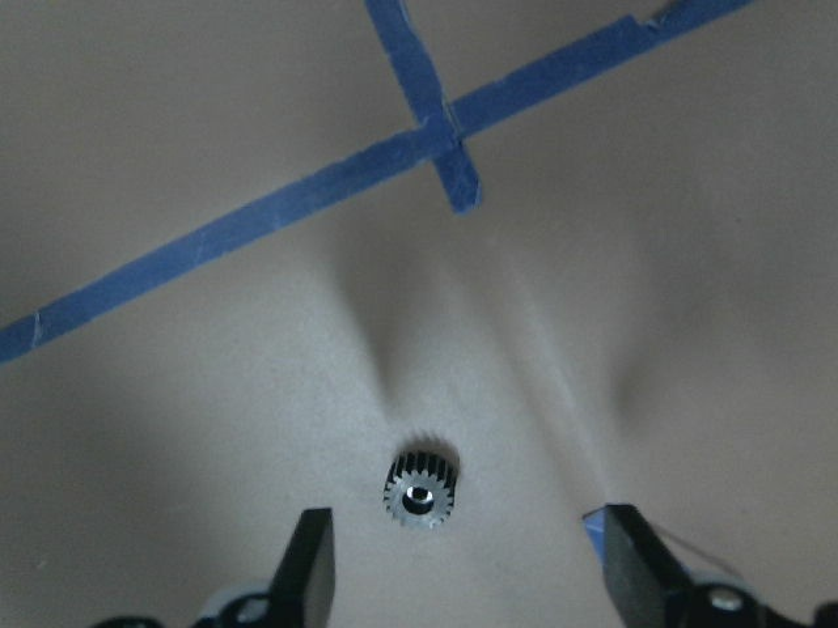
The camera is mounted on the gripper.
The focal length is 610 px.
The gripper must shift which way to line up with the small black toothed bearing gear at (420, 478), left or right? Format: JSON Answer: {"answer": "left"}
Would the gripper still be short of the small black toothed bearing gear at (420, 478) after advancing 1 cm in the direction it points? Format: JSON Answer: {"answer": true}
